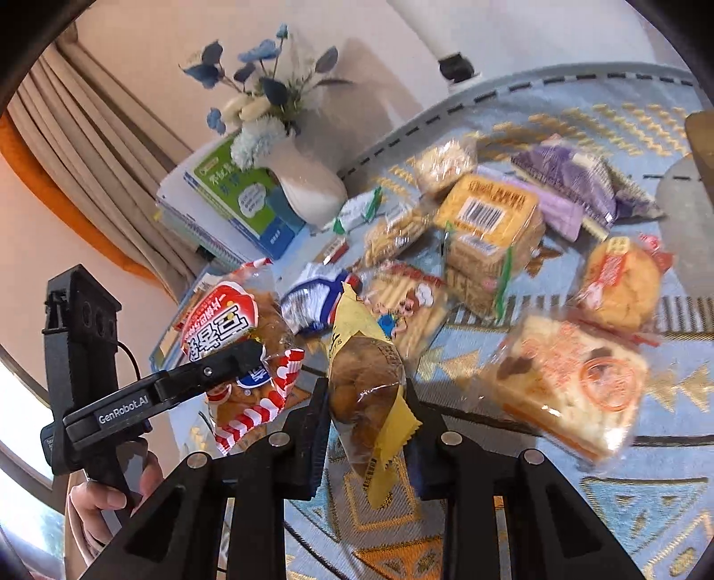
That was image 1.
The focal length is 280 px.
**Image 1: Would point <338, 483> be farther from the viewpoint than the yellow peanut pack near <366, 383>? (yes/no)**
yes

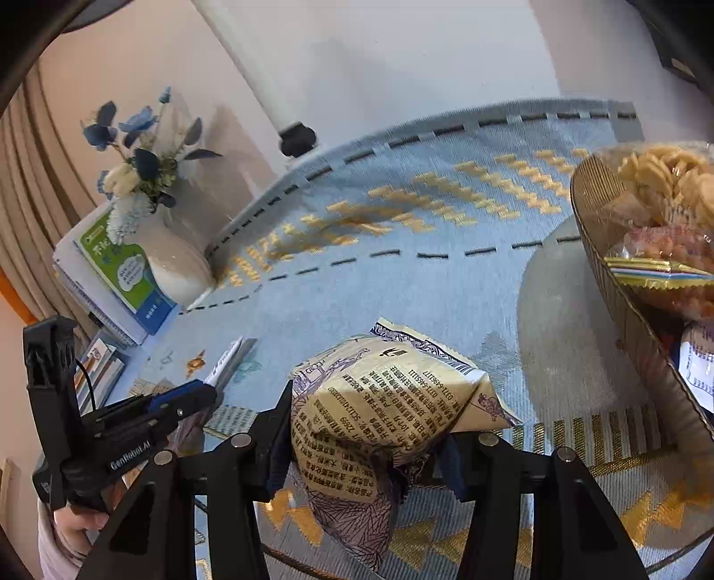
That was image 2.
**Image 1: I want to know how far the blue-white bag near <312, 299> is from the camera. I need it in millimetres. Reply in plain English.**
As far as I can tell, the blue-white bag near <312, 299> is 255 mm from the camera.

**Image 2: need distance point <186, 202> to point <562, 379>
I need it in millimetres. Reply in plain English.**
A string stretched from point <186, 202> to point <562, 379> would measure 562 mm.

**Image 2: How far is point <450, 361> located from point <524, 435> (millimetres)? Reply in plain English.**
The actual distance between point <450, 361> and point <524, 435> is close to 64 mm.

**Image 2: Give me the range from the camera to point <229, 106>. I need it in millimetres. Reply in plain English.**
Along the camera's viewing axis, point <229, 106> is 259 mm out.

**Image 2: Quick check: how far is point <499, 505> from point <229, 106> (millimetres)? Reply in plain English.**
The distance separating point <499, 505> and point <229, 106> is roughly 440 mm.

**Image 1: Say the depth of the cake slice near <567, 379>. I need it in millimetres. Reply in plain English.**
The depth of the cake slice near <567, 379> is 90 mm.

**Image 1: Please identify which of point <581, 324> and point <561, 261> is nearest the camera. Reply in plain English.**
In the comparison between point <581, 324> and point <561, 261>, the closer to the camera is point <581, 324>.

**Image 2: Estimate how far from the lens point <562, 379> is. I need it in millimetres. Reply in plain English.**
The camera is separated from point <562, 379> by 113 mm.

